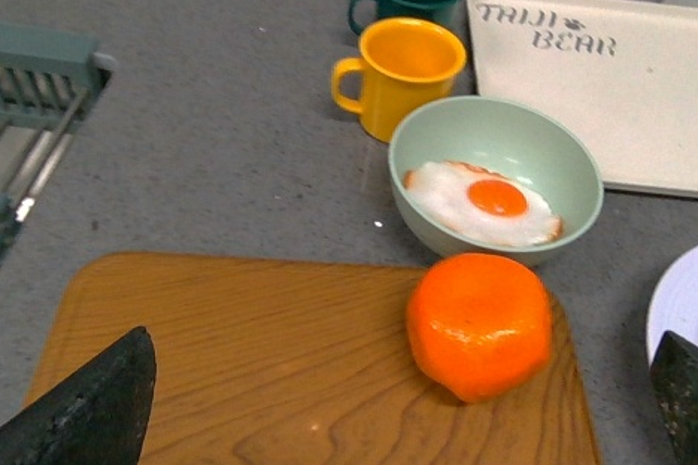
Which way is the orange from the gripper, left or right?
Right, I think.
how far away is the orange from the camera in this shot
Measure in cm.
29.4 cm, roughly.
